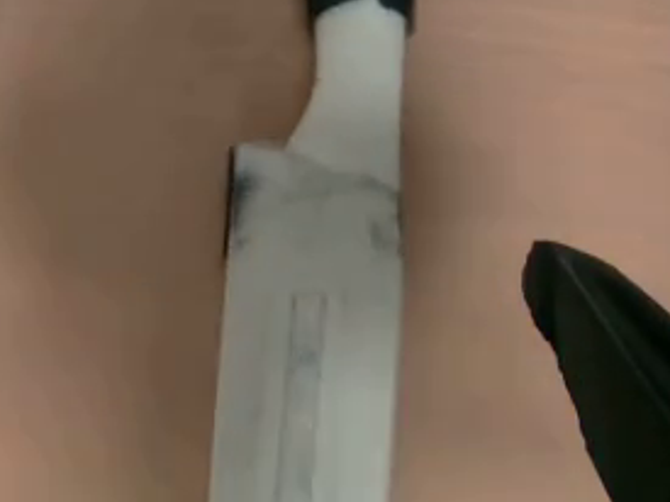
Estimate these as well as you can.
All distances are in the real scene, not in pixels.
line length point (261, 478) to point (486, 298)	0.078 m
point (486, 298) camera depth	0.226 m
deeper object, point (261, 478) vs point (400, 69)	point (400, 69)
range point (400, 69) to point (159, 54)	0.069 m
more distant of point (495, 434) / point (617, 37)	point (617, 37)
